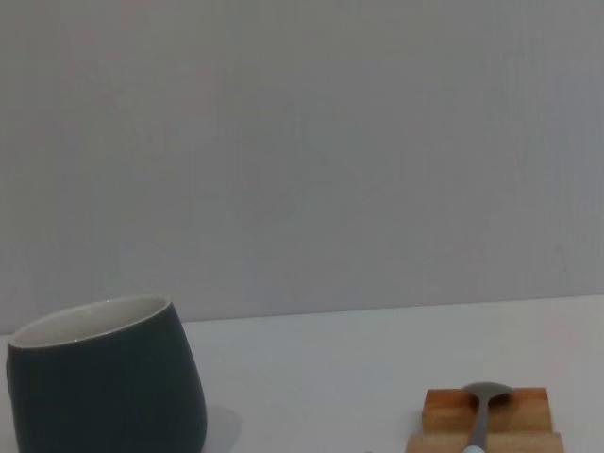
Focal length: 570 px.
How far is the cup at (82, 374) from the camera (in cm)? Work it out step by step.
Physical size ≈ 9.5 cm
Opposite edges: (7, 374), (197, 374)
Size in the image = 197 - 7 = 190 px
Depth = focal length · physical size / size in the image = 570 · 9.5 / 190 = 28.5 cm
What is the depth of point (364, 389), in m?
0.380
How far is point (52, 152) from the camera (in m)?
0.553
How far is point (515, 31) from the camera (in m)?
0.461
